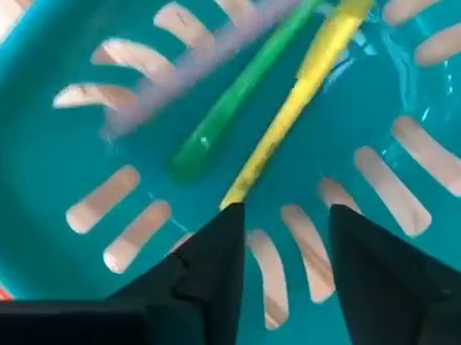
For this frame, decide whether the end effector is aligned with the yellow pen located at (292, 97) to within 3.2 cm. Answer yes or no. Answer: Yes
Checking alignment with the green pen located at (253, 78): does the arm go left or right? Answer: Left
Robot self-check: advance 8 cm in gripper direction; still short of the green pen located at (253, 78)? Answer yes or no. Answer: Yes
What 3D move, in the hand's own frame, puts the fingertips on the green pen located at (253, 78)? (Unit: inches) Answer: Left: 0.5 in; up: 0.9 in; forward: 4.2 in
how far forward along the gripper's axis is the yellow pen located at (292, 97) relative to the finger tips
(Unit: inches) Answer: 4.2 in
